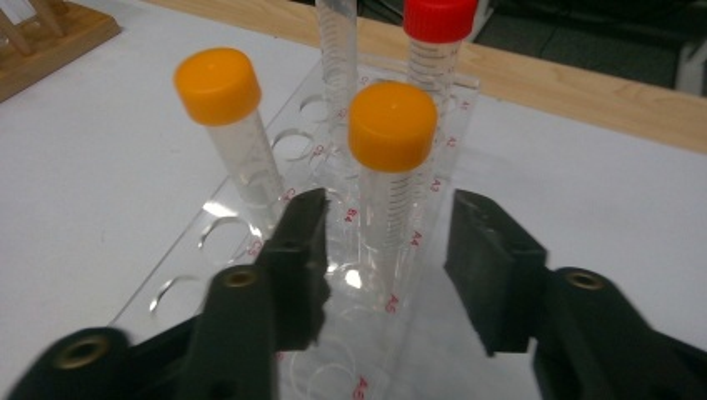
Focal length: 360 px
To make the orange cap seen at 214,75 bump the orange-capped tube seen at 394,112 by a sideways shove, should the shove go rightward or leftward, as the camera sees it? rightward
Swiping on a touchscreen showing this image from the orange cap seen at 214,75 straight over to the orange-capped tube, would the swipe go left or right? right
